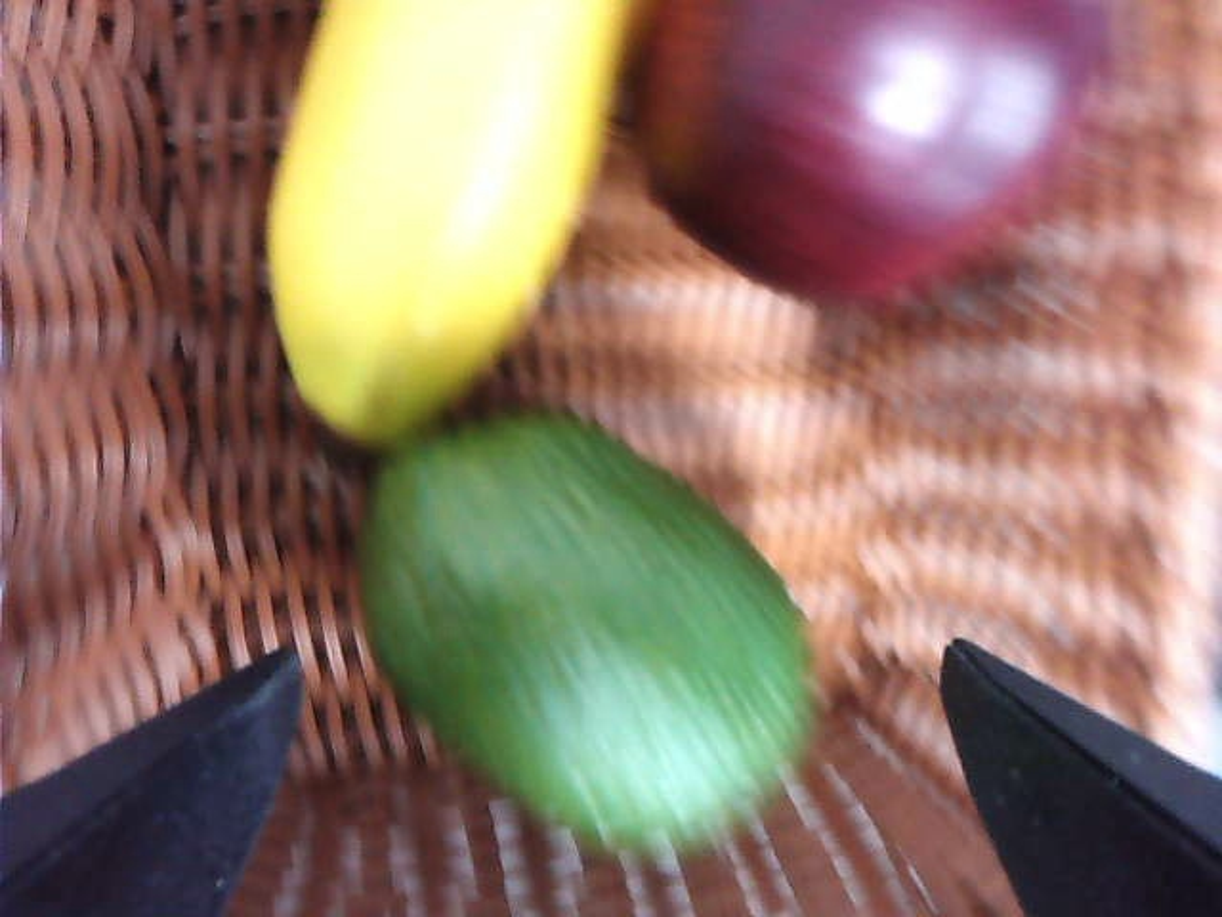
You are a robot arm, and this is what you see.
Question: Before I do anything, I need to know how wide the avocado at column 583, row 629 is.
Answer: 5.2 cm.

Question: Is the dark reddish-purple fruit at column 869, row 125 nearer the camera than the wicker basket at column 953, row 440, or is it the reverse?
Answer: The dark reddish-purple fruit.

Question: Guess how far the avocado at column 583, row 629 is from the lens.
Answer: 11.8 cm.

